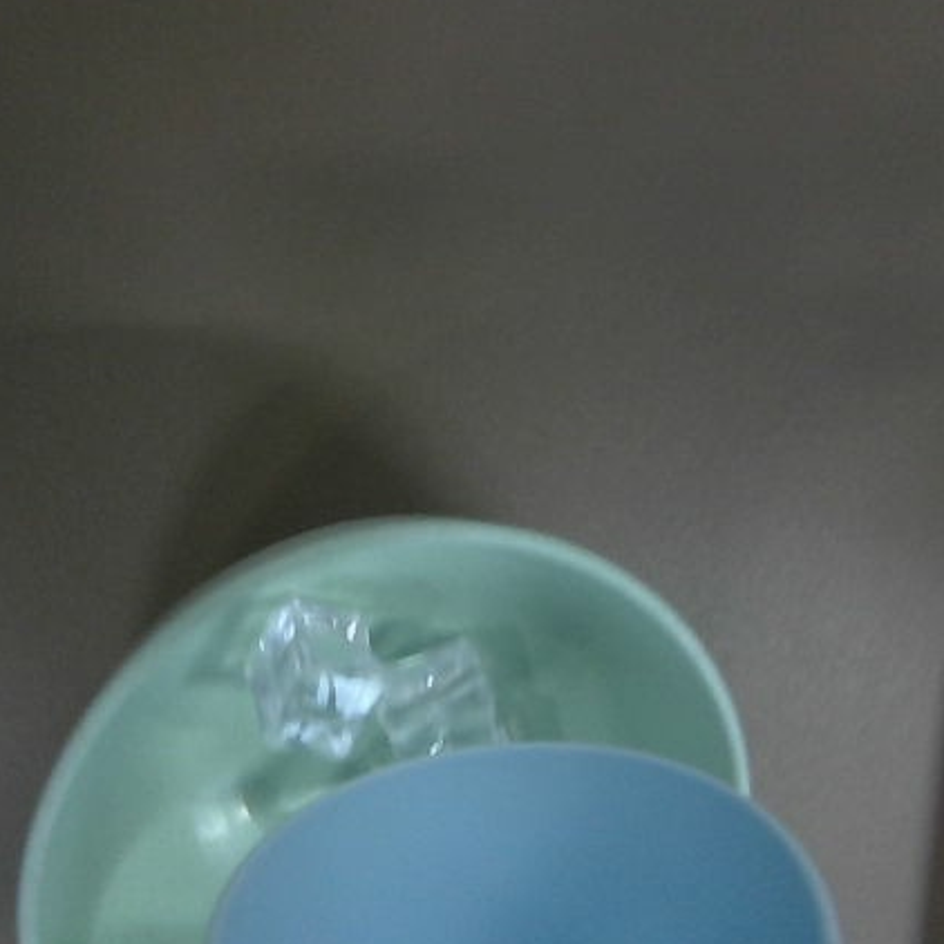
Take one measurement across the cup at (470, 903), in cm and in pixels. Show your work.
True span ≈ 9.3 cm
Edge pixels: (220, 903), (828, 903)
Apparent span = 828 − 220 = 608 px
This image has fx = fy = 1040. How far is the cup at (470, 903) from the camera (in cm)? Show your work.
Distance = focal length × true span / apparent span = 1040 × 9.3 / 608 = 15.9 cm
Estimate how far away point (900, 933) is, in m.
0.296
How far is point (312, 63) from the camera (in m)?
0.179
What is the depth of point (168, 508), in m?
0.197
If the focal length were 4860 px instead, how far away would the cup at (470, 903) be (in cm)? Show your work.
Distance = focal length × true span / apparent span = 4860 × 9.3 / 608 = 74.3 cm
